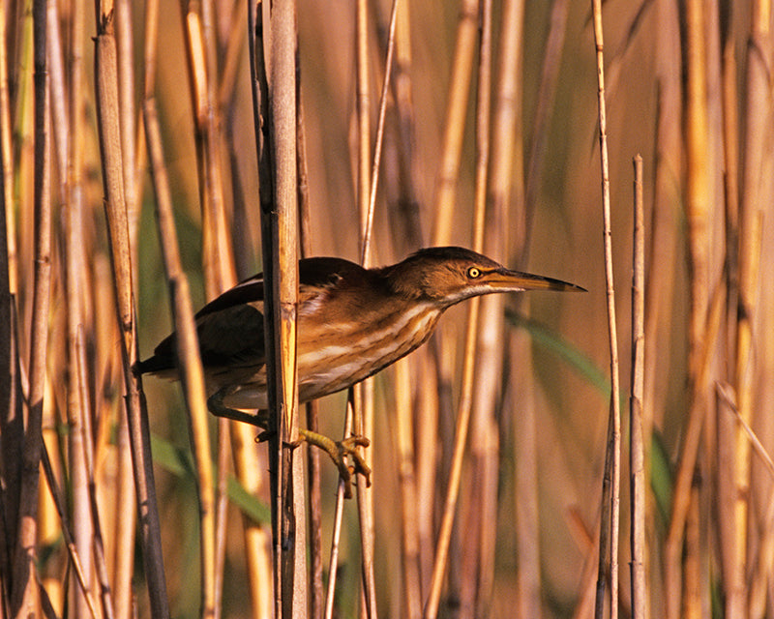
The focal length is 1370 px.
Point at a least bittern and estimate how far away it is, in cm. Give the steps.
Pixel: (336, 329)
Edges: (142, 371), (576, 286)
Span in the image = √((576 - 142)² + (371 - 286)²) = 442 px
Actual span ≈ 26.0 cm
Distance from the camera = focal length · actual span / span in the image = 1370 · 26.0 / 442 = 80.6 cm
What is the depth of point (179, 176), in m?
0.940
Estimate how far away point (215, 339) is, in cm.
82.2
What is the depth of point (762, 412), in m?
0.790
